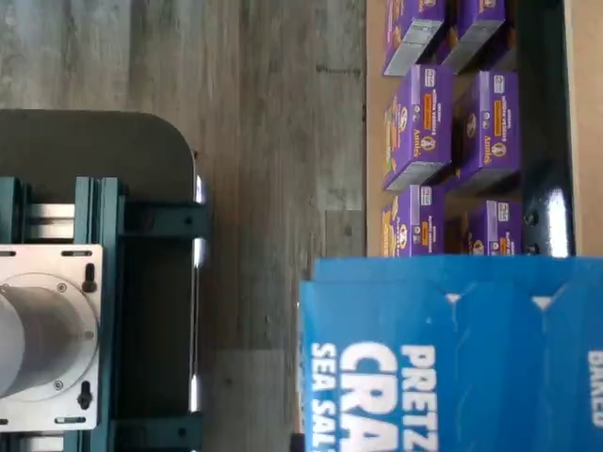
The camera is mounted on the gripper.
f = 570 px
Q1. Which of these two is further from the camera: the surface at (95, 34), the surface at (197, 275)?
A1. surface at (95, 34)

Q2. What's the z-distance of the surface at (195, 404) from the camera? I need it in metres. Just the number.
A2. 0.672

Q3. Distance of the surface at (161, 429) relative to the surface at (95, 34)? I need it in metres. Just the number.
A3. 0.754

